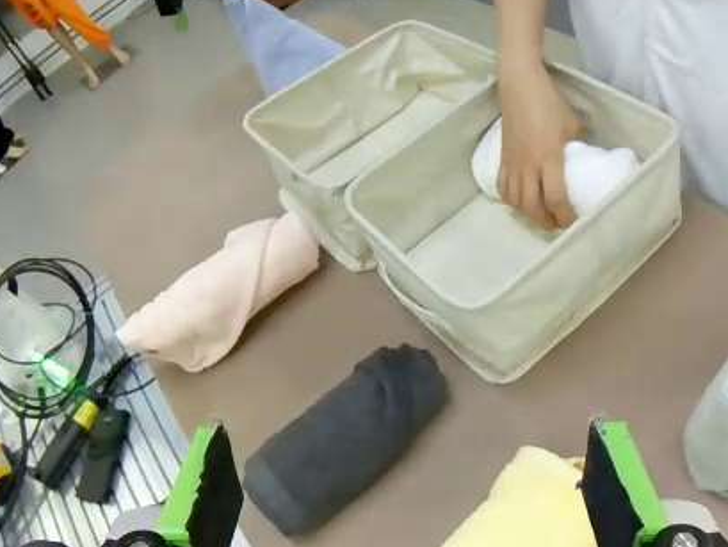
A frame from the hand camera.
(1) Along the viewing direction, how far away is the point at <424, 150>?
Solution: Around 676mm.
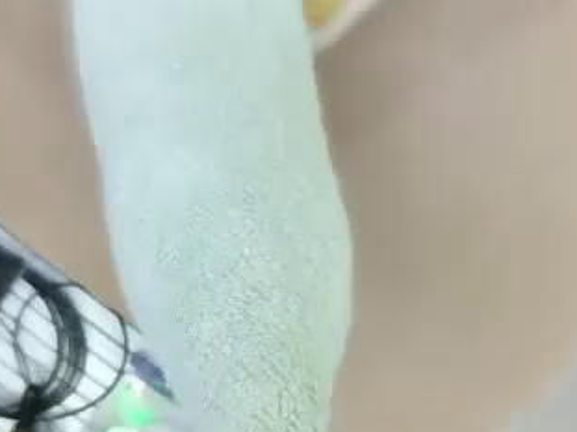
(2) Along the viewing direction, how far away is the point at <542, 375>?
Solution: Around 602mm.
